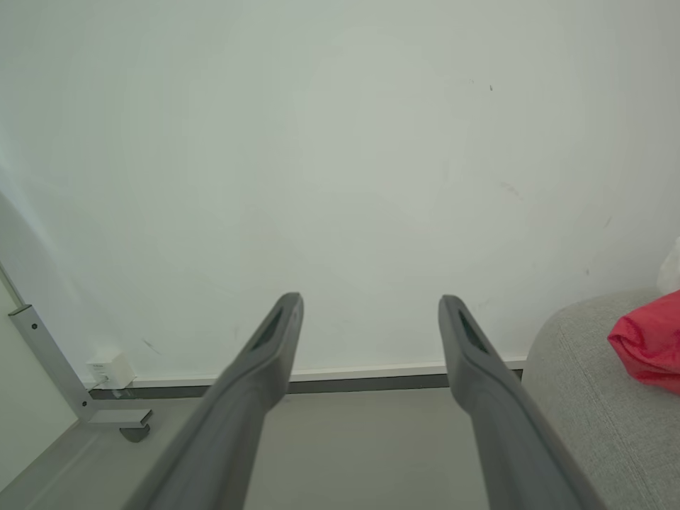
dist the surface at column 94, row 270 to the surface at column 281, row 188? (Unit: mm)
Looks like 500 mm.
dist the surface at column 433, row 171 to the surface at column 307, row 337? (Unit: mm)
Looks like 440 mm.
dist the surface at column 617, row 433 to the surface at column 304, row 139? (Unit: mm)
Looks like 558 mm.
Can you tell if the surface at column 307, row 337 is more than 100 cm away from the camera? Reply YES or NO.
NO
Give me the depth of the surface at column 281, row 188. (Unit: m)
Its depth is about 0.636 m.
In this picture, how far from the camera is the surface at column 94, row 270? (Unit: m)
Its depth is about 0.810 m.
